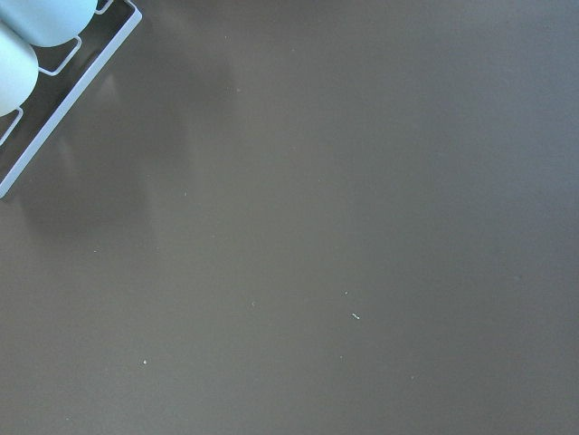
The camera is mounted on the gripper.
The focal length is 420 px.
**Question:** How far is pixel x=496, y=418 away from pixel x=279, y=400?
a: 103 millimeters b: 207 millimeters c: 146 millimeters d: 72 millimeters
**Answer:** b

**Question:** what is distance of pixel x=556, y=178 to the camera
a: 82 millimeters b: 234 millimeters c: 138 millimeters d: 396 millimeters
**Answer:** d

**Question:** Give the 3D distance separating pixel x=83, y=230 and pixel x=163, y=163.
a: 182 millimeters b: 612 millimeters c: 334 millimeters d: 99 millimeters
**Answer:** d

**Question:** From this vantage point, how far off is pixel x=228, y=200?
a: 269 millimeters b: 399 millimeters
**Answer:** b

